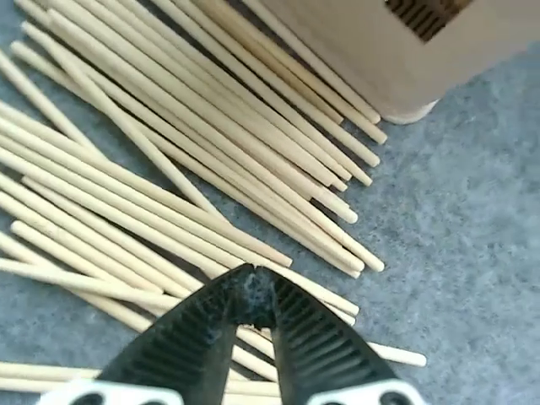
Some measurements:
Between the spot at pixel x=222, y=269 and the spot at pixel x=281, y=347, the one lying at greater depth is the spot at pixel x=222, y=269.
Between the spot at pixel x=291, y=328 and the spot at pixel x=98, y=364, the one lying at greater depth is the spot at pixel x=98, y=364.
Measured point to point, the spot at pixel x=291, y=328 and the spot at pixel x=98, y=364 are 114mm apart.
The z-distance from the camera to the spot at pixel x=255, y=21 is 189mm.
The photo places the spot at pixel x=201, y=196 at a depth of 173mm.
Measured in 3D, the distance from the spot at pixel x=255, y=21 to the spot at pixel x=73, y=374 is 182mm.
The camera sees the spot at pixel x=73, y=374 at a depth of 163mm.
